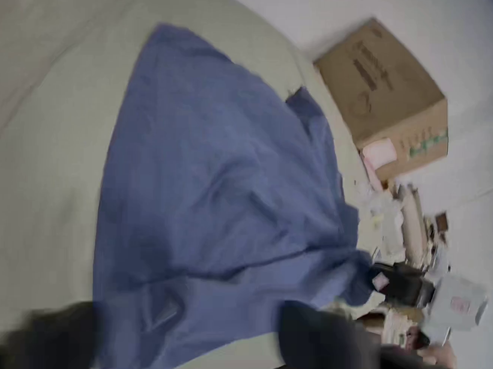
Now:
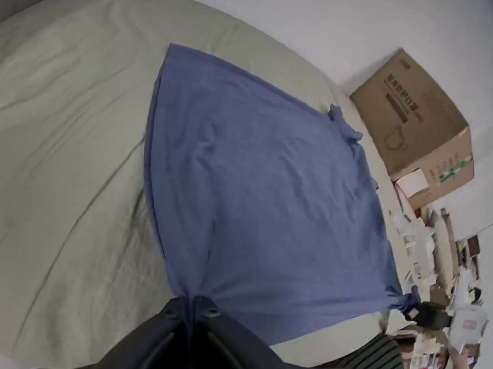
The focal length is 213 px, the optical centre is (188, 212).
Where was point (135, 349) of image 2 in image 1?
on the gripper
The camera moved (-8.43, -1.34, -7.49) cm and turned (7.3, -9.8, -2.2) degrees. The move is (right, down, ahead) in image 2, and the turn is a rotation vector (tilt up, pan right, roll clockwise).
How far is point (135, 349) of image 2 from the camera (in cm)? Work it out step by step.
In image 1: it moves with the camera, so can't triangulate
Depth by eye ≈ 6.3 cm
